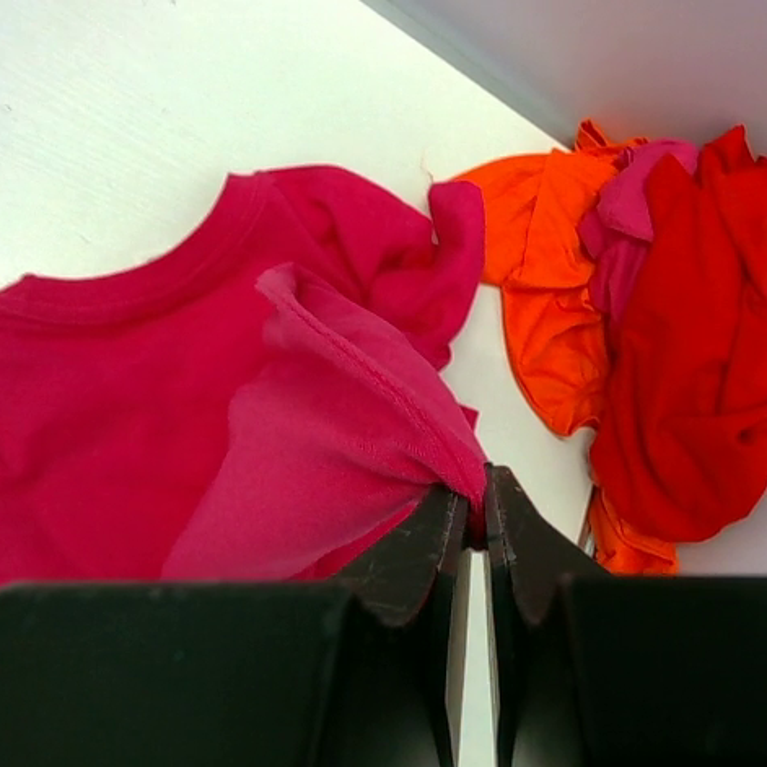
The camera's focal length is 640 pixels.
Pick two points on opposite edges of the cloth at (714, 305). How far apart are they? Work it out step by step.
Actual size ≈ 33.3 cm
Opposite edges: (665, 540), (747, 148)
Size in the image = √((747 − 665)² + (540 − 148)²) = 400 px
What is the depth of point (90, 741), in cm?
2.9
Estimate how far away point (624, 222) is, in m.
0.498
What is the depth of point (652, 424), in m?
0.485
